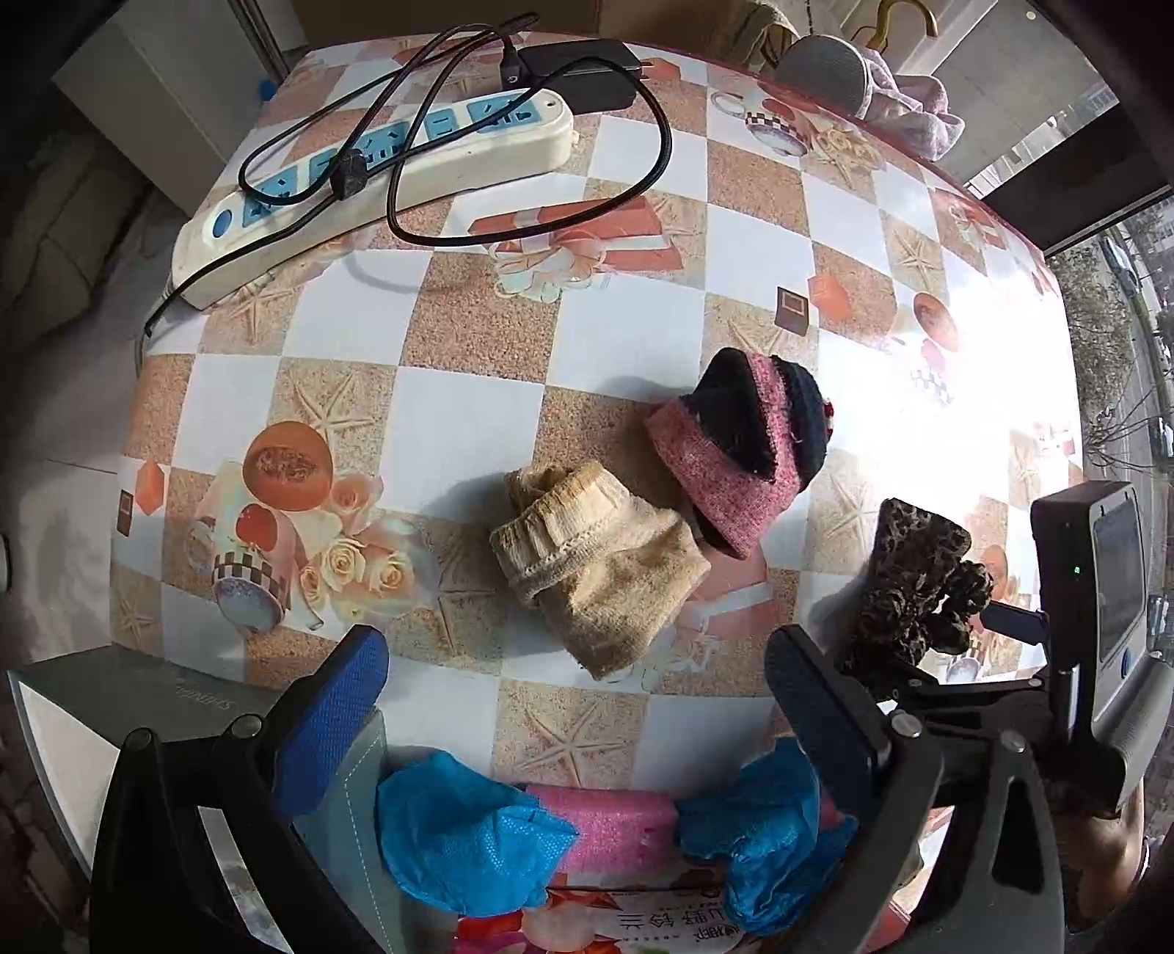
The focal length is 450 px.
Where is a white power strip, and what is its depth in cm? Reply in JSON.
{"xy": [532, 140], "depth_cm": 16.7}
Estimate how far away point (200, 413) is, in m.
0.173
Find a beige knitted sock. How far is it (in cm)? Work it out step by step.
Pixel: (609, 564)
Opposite edges: (518, 471), (663, 624)
Apparent size = √((663 − 518)² + (624 − 471)²) = 211 px
True size ≈ 7.4 cm
Depth = focal length × true size / apparent size = 450 × 7.4 / 211 = 15.8 cm
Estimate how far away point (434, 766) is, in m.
0.162
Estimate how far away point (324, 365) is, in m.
0.181
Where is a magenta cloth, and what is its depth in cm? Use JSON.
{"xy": [625, 829], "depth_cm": 16.3}
